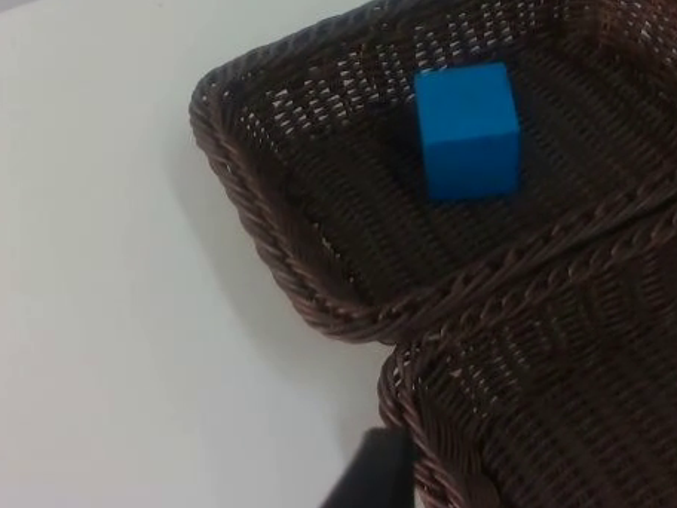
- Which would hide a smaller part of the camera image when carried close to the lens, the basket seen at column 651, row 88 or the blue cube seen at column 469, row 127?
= the blue cube
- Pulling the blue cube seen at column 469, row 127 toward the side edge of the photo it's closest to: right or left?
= right
